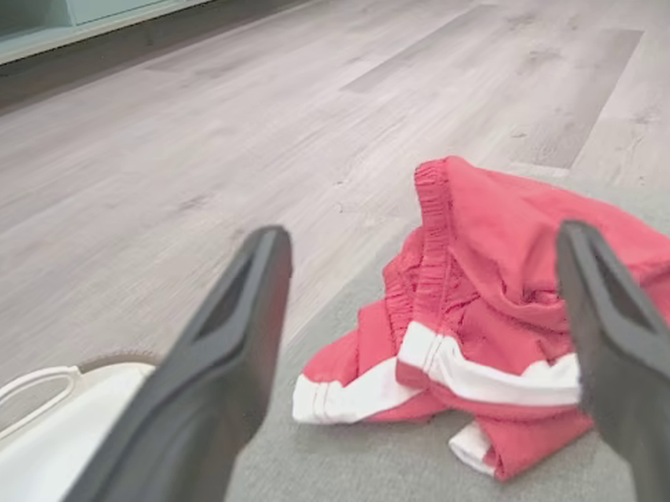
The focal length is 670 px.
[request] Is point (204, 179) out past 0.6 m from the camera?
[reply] Yep.
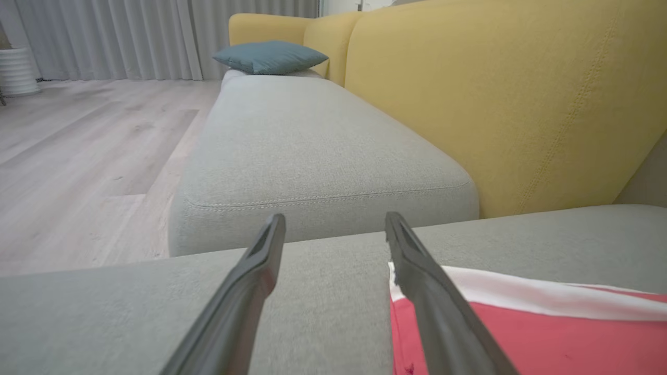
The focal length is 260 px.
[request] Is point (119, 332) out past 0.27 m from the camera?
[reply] Nope.
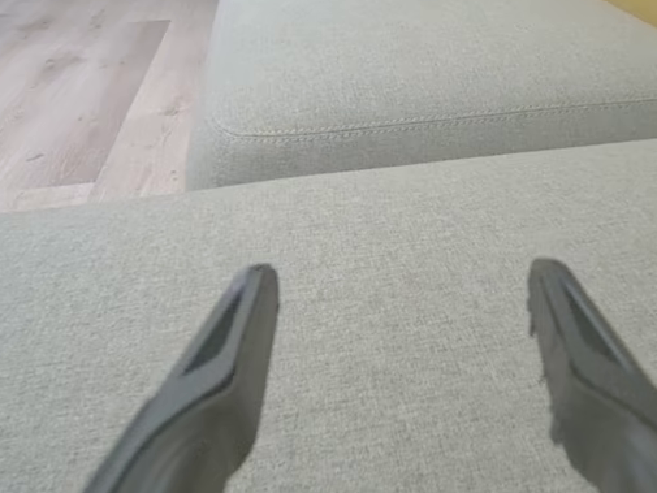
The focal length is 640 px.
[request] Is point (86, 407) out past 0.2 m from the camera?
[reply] Yep.
